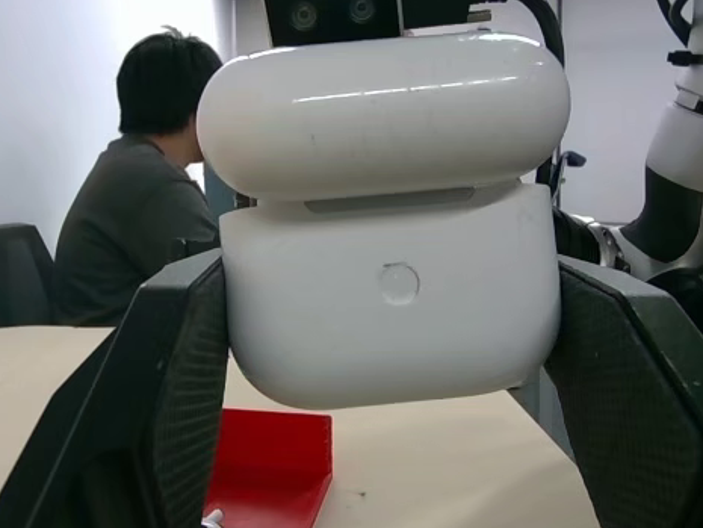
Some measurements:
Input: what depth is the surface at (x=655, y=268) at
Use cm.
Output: Around 33.5 centimetres.
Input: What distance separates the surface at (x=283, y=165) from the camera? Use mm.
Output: Around 80 millimetres.
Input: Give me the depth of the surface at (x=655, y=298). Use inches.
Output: Around 3.0 inches.
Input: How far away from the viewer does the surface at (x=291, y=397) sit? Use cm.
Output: Around 9.2 centimetres.
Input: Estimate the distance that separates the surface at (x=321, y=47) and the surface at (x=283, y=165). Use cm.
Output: Around 1.9 centimetres.
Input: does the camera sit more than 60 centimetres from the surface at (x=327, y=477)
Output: No.
